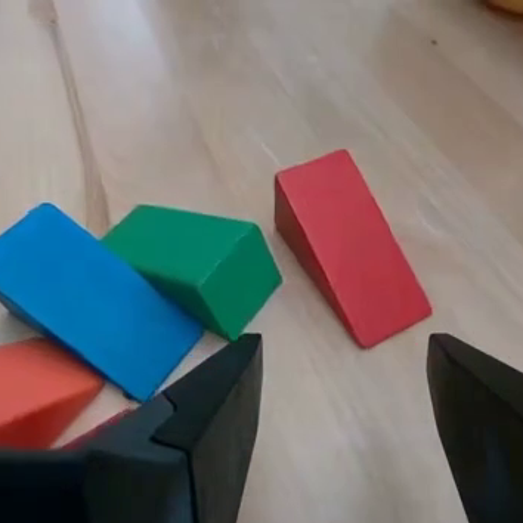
In a list sorted by increasing x-coordinate, would an object exactly at the image centre come after or before the red wedge?
Answer:
before
To make space for a caption beside the red wedge, away from the green block at x=195, y=266, should the image be padded on the right or left edge?
Answer:
right
